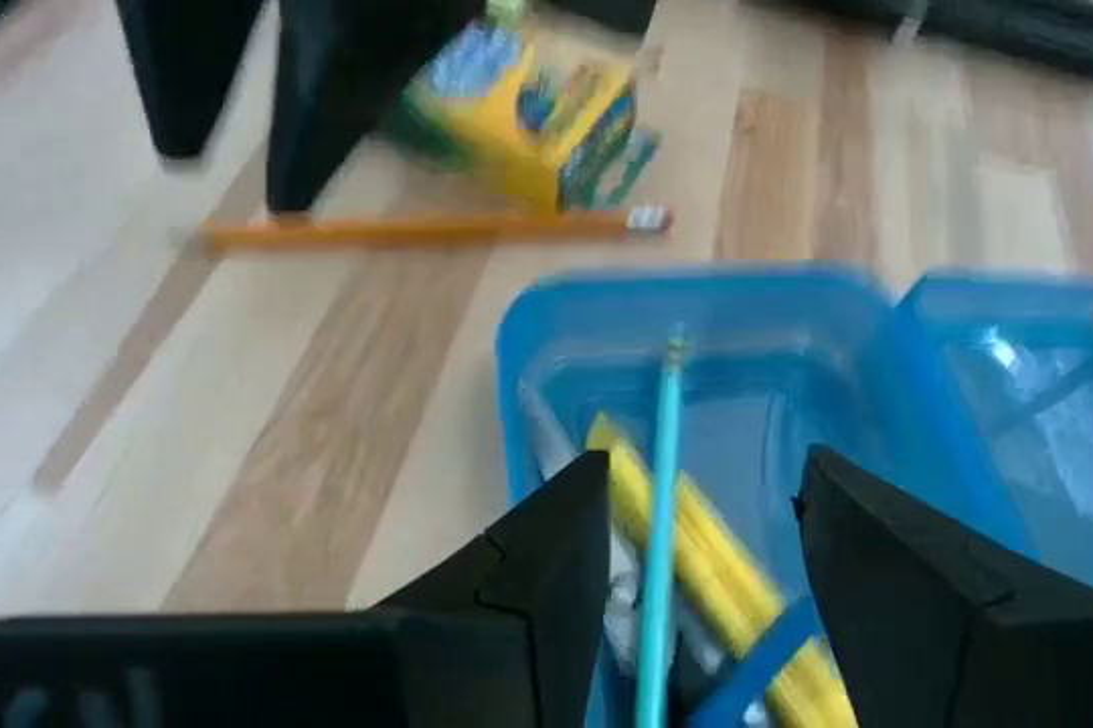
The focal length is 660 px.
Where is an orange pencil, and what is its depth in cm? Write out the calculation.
Position in the image: (422, 229)
Edge pixels: (187, 240), (672, 220)
Span in the image = √((672 − 187)² + (240 − 220)²) = 485 px
Real span ≈ 19.1 cm
Depth = focal length × real span ÷ span in the image = 660 × 19.1 ÷ 485 = 26.0 cm
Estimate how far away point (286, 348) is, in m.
0.226
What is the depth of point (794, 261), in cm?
29.3
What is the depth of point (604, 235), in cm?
28.2
